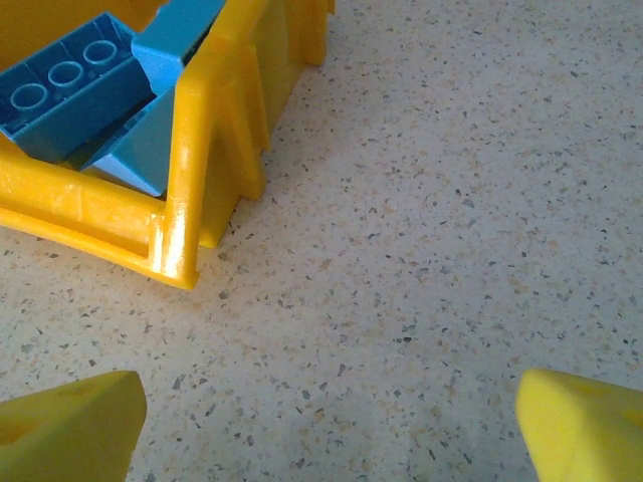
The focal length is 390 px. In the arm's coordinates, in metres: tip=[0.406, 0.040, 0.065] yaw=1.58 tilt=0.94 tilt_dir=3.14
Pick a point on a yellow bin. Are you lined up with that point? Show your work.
Yellow bin: at (235, 85)
Going straight down, the gripper lands at: (326, 410)
Gap right in the image ≈ -0.026 m
Gap up in the image ≈ 0.082 m
Image right, in the arm's axes = (cos(yaw), sin(yaw)) = (cos(1.58), sin(1.58)) = (-0.009, 1.000)
Image up, in the arm's axes = (-sin(yaw), cos(yaw)) = (-1.000, -0.009)
Move = gap right · image right + gap up · image up = -0.026 · (-0.009, 1.000) + 0.082 · (-1.000, -0.009) = (-0.082, -0.027) m
New position = tip + move = (0.406, 0.040) + (-0.082, -0.027) = (0.324, 0.013) m
Distance to move = √((-0.082)² + (-0.027)²) = 0.086 m
Lined up (within 0.02 m)? 0.086 ≥ 0.02, so no
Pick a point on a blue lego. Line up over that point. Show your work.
Blue lego: at (61, 95)
Going straight down, the gripper lands at: (326, 410)
Gap right in the image ≈ -0.104 m
Gap up in the image ≈ 0.112 m
Image right, in the arm's axes = (cos(yaw), sin(yaw)) = (cos(1.58), sin(1.58)) = (-0.009, 1.000)
Image up, in the arm's axes = (-sin(yaw), cos(yaw)) = (-1.000, -0.009)
Move = gap right · image right + gap up · image up = -0.104 · (-0.009, 1.000) + 0.112 · (-1.000, -0.009) = (-0.111, -0.105) m
New position = tip + move = (0.406, 0.040) + (-0.111, -0.105) = (0.295, -0.065) m
Distance to move = √((-0.111)² + (-0.105)²) = 0.153 m
Lined up already (within 0.02 m)? 0.153 ≥ 0.02, so no
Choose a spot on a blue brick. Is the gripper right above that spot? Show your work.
Blue brick: at (135, 156)
Going straight down, the gripper lands at: (326, 410)
Gap right in the image ≈ -0.059 m
Gap up in the image ≈ 0.068 m
Image right, in the arm's axes = (cos(yaw), sin(yaw)) = (cos(1.58), sin(1.58)) = (-0.009, 1.000)
Image up, in the arm's axes = (-sin(yaw), cos(yaw)) = (-1.000, -0.009)
Move = gap right · image right + gap up · image up = -0.059 · (-0.009, 1.000) + 0.068 · (-1.000, -0.009) = (-0.067, -0.060) m
New position = tip + move = (0.406, 0.040) + (-0.067, -0.060) = (0.339, -0.020) m
Distance to move = √((-0.067)² + (-0.060)²) = 0.090 m
Lined up (within 0.02 m)? 0.090 ≥ 0.02, so no
